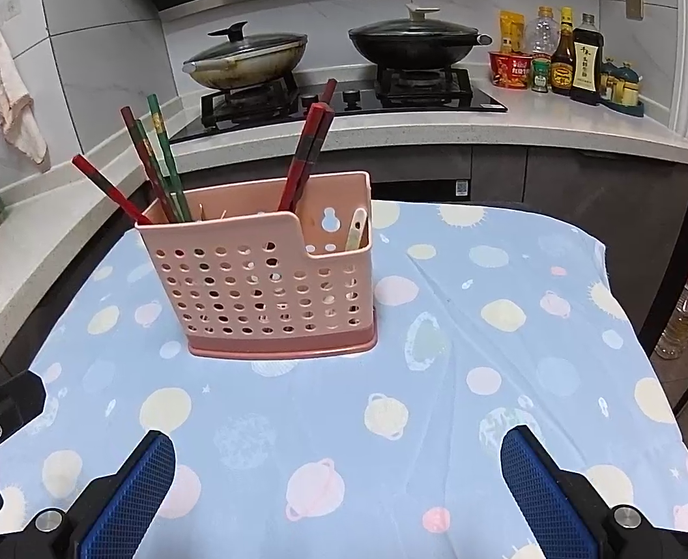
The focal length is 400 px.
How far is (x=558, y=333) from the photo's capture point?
347mm

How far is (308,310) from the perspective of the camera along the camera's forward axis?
329 millimetres

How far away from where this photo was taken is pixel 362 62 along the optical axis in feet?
3.769

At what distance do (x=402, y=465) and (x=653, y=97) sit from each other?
3.931 feet

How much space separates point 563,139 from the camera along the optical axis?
69.0cm

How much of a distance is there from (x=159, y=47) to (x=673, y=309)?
1.830 m

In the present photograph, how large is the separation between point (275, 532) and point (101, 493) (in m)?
0.197

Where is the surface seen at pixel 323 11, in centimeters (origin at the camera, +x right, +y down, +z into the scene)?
(-5.9, -83.0, 104.5)

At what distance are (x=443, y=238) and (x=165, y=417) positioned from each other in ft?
1.216

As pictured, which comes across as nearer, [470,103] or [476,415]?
[476,415]

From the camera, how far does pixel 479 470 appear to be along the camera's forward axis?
0.251 metres

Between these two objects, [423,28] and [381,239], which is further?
[423,28]

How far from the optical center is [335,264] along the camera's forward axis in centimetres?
30.3

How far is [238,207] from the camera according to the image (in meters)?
0.339

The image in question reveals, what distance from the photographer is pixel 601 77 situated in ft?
2.812

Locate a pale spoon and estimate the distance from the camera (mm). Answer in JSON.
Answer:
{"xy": [355, 230], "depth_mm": 340}

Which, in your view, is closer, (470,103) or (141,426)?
(141,426)

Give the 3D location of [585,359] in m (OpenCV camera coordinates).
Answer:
(0.222, 0.068, 0.318)
